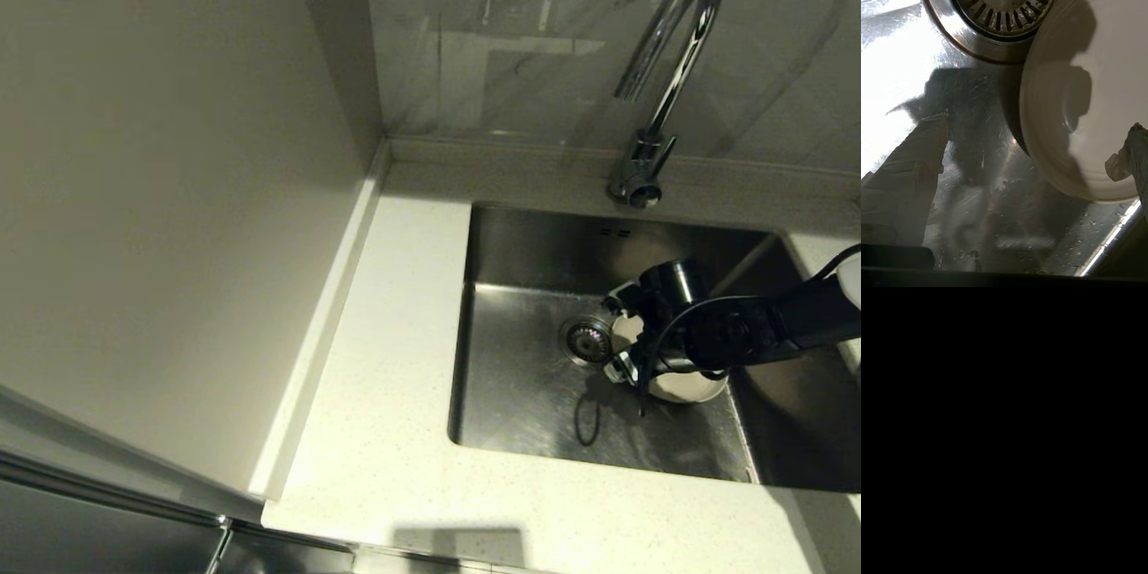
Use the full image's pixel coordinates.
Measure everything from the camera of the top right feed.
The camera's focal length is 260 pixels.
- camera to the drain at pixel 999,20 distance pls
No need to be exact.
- roughly 19 cm
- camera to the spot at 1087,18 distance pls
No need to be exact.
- roughly 20 cm
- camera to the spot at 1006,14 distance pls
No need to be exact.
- roughly 19 cm
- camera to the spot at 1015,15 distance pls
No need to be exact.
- roughly 19 cm
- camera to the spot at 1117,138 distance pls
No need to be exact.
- roughly 24 cm
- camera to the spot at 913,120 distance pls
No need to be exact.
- roughly 20 cm
